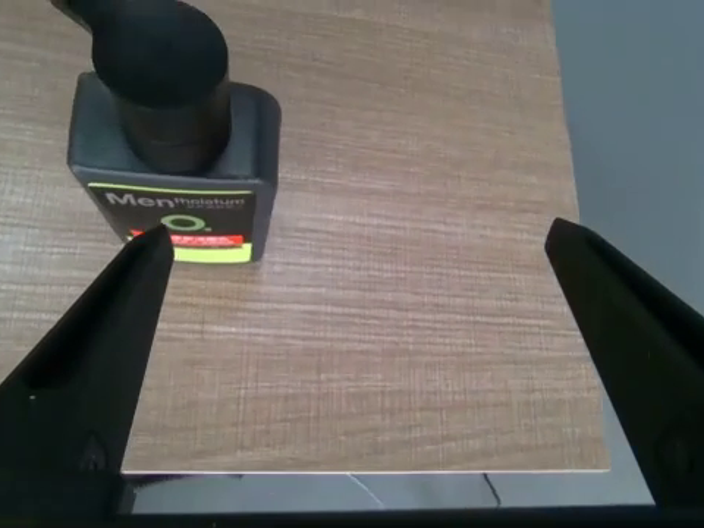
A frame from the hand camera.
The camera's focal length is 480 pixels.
The distance from the camera to pixel x=313, y=392 comes out to 0.234 metres.
Pixel x=150, y=132 lies at roughly 0.120 metres from the camera.
Judging by eye, pixel x=398, y=449 is 0.238 metres from the camera.
The z-distance from the camera to pixel x=200, y=263 is 0.235 metres.
distance from pixel x=387, y=339 to pixel x=506, y=319 is roughly 0.068 metres
The real-world distance between pixel x=398, y=449 and pixel x=313, y=392 is approximately 0.051 metres.
Pixel x=150, y=132 and pixel x=200, y=263 sit about 0.122 metres from each other.
The distance from the camera to pixel x=50, y=310 is 0.212 metres.
